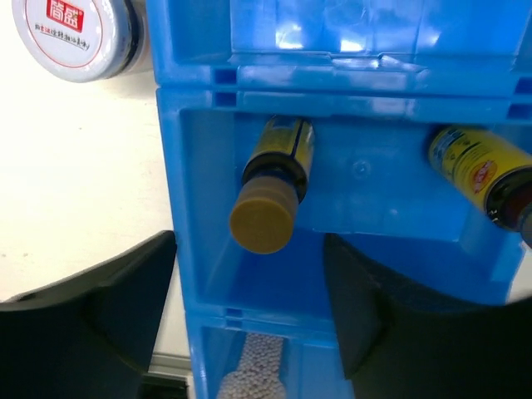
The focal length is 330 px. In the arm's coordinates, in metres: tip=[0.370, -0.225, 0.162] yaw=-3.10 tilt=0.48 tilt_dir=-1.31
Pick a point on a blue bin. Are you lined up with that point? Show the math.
Blue bin: at (427, 47)
Going straight down, the gripper lands at: (248, 239)
Gap right in the picture ≈ 0.110 m
Gap up in the picture ≈ 0.084 m
Picture right, in the arm's axes = (cos(yaw), sin(yaw)) = (cos(-3.10), sin(-3.10)) = (-0.999, -0.042)
Picture up, in the arm's axes = (-sin(yaw), cos(yaw)) = (0.042, -0.999)
Move = gap right × picture right + gap up × picture up = 0.110 × (-0.999, -0.042) + 0.084 × (0.042, -0.999) = (-0.106, -0.089) m
New position = tip + move = (0.370, -0.225) + (-0.106, -0.089) = (0.264, -0.314) m
Length of the move = √((-0.106)² + (-0.089)²) = 0.138 m
Lined up (within 0.02 m)? 0.138 ≥ 0.02, so no
